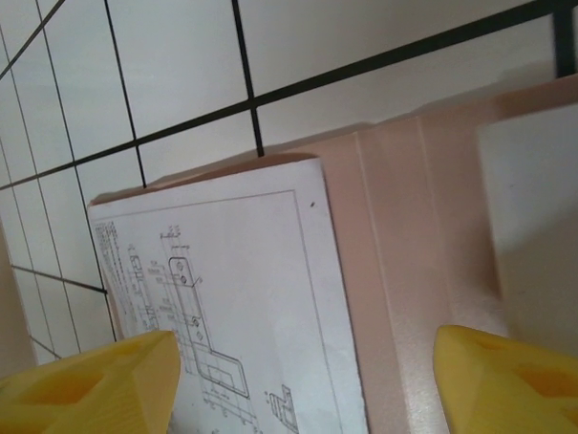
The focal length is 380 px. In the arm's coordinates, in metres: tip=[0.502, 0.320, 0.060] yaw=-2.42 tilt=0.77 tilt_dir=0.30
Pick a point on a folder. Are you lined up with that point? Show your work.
Folder: pixel (411, 243)
Where the gripper would land, going straight down: (384, 297)
Gap right in the picture ≈ 0.009 m
Gap up in the picture ≈ 0.020 m
Picture right, in the arm's axes = (cos(yaw), sin(yaw)) = (cos(-2.42), sin(-2.42)) = (-0.751, -0.661)
Picture up, in the arm's axes = (-sin(yaw), cos(yaw)) = (0.661, -0.751)
Move = gap right × picture right + gap up × picture up = 0.009 × (-0.751, -0.661) + 0.020 × (0.661, -0.751) = (0.006, -0.021) m
New position = tip + move = (0.502, 0.320) + (0.006, -0.021) = (0.508, 0.299) m
Length of the move = √(0.006² + (-0.021)²) = 0.022 m
Lined up (within 0.02 m)? 0.022 ≥ 0.02, so no
